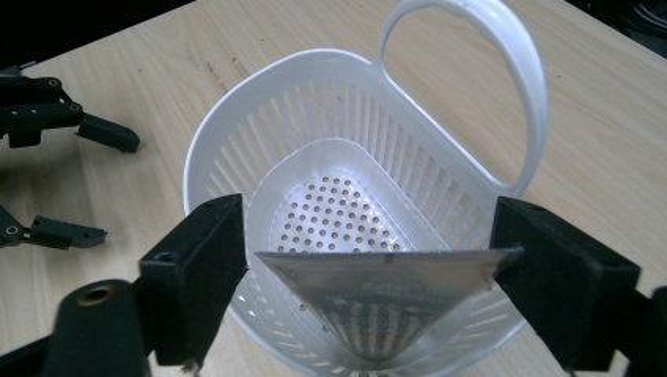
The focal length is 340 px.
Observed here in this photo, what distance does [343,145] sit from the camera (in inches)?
9.46

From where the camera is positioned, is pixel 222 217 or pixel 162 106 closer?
pixel 222 217

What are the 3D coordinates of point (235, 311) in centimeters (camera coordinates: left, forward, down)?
(2.8, 9.8, 3.6)

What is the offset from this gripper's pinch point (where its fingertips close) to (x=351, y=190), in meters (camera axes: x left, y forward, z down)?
(-0.005, 0.137, -0.005)

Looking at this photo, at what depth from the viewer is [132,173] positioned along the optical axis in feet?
0.910

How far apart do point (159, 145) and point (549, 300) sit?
297 millimetres

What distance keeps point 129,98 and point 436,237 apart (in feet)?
0.987

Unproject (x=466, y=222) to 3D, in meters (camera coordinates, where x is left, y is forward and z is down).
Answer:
(-0.065, 0.167, 0.017)

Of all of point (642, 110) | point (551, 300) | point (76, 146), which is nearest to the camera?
point (551, 300)

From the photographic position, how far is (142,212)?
25.9 cm

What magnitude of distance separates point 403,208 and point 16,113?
10.38 inches

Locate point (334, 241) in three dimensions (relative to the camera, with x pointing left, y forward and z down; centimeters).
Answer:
(-0.1, 23.1, 3.6)

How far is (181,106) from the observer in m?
0.310

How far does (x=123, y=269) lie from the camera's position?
23.7cm

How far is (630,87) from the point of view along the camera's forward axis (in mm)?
282

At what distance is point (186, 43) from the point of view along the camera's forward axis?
1.157ft

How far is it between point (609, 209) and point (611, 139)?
6.3 centimetres

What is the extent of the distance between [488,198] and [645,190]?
0.588 feet

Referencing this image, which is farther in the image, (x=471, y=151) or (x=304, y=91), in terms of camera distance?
(x=471, y=151)

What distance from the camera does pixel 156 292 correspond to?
65 mm

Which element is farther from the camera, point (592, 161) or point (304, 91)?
point (592, 161)

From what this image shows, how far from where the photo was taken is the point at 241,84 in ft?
0.563

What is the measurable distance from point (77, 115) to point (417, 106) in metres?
0.248

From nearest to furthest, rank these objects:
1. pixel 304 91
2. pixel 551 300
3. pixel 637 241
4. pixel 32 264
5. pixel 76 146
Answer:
pixel 551 300, pixel 304 91, pixel 637 241, pixel 32 264, pixel 76 146

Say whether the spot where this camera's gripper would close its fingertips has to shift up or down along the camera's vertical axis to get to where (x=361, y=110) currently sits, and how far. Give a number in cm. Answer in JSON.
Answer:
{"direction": "up", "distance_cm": 5.2}

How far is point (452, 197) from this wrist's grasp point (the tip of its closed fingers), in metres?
0.074

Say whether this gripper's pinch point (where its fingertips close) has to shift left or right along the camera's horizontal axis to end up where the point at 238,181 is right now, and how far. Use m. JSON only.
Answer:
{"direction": "left", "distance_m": 0.063}
